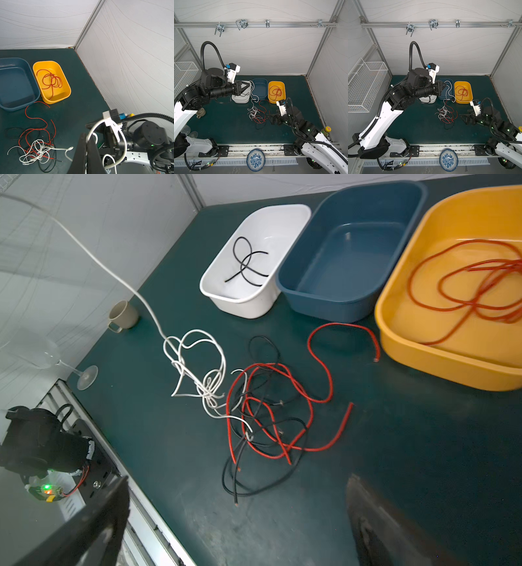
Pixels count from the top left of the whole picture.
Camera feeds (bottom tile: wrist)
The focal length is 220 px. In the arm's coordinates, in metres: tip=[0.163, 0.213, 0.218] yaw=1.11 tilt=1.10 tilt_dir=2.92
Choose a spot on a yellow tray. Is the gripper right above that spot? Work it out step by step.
Yellow tray: pixel (456, 368)
Going straight down, the gripper lands at: (312, 506)
Offset right in the picture ≈ 0.170 m
Offset up in the picture ≈ 0.107 m
Picture right, in the arm's axes = (cos(yaw), sin(yaw)) = (cos(1.11), sin(1.11)) = (0.445, 0.896)
Picture up, in the arm's axes = (-sin(yaw), cos(yaw)) = (-0.896, 0.445)
Move = offset right × picture right + offset up × picture up = 0.170 × (0.445, 0.896) + 0.107 × (-0.896, 0.445) = (-0.020, 0.200) m
Goal = tip + move = (0.163, 0.213) + (-0.020, 0.200) = (0.143, 0.413) m
Length of the move = √((-0.020)² + 0.200²) = 0.201 m
Lined up (within 0.02 m)? 0.201 ≥ 0.02, so no
